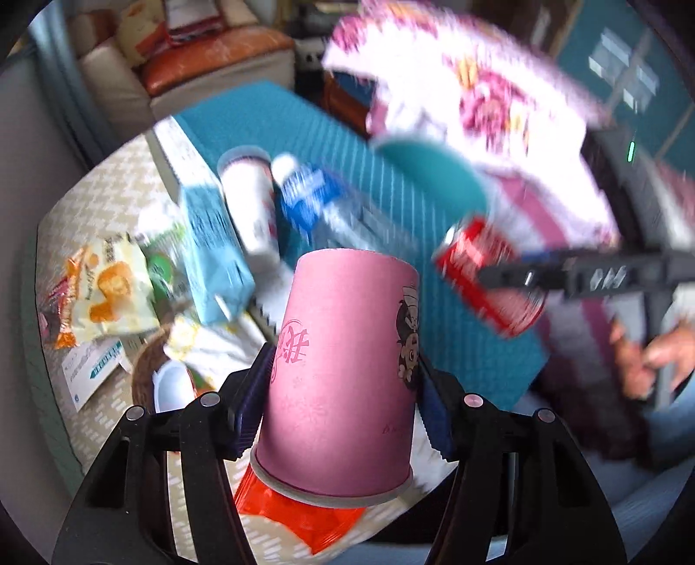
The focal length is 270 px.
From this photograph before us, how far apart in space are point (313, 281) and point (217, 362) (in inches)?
4.64

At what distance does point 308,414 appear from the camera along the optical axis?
3.04 inches

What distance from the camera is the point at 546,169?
33.8 centimetres

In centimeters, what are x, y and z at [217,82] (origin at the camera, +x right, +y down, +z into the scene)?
(-47.7, -77.9, 74.5)

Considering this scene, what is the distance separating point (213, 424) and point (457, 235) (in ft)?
0.585

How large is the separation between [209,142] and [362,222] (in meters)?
0.268

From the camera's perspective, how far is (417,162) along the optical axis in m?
0.471

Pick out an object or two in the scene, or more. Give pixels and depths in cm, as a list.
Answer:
- pink paper cup (341, 370): 8.2 cm

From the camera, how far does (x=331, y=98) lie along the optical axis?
84.6cm

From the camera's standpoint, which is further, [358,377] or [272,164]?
[272,164]

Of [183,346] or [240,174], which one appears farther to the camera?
[240,174]

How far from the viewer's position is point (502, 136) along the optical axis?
387mm

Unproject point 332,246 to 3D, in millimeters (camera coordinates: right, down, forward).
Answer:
(-6, -28, 210)

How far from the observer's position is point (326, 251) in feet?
0.319

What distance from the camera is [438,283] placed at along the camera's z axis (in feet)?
0.801

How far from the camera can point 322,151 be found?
30.3 cm

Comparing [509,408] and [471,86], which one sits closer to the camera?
[509,408]

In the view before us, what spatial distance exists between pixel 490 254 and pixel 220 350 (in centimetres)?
19.9
